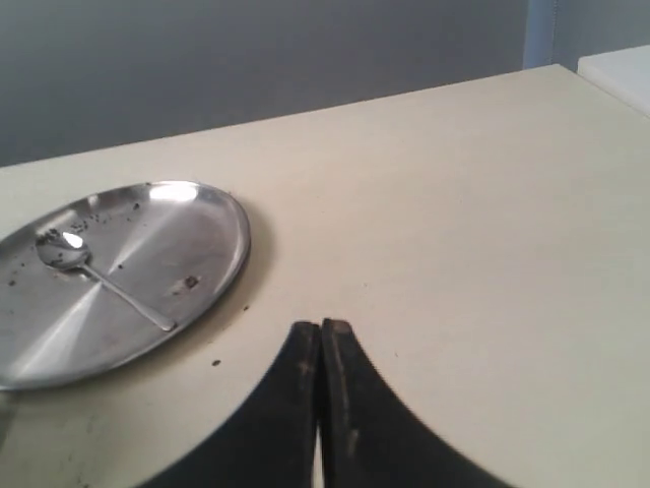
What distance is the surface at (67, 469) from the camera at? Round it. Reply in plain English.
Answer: 12 inches or so.
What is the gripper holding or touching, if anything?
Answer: The gripper doesn't appear to be holding anything.
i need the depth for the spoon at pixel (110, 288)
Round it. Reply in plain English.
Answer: The camera is 17 inches from the spoon at pixel (110, 288).
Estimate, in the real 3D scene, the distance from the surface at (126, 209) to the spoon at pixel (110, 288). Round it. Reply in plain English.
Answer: 5 inches or so.
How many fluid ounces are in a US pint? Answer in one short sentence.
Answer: A US pint has 16 US fluid ounces.
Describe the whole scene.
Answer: A pale tabletop fills most of the view, with a shiny round metal plate on the left side. A metal spoon lies on the plate, along with some dark crumbs or specks. Dark gripper fingers reach in from the bottom, and a grey surface is visible behind the table.
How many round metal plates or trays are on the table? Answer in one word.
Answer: One
